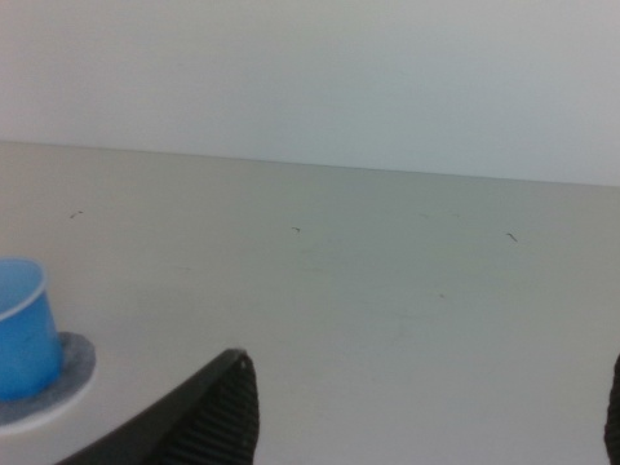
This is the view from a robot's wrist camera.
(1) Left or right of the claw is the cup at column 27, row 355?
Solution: Left!
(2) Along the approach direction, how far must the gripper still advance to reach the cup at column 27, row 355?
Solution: Something like 8.8 inches.
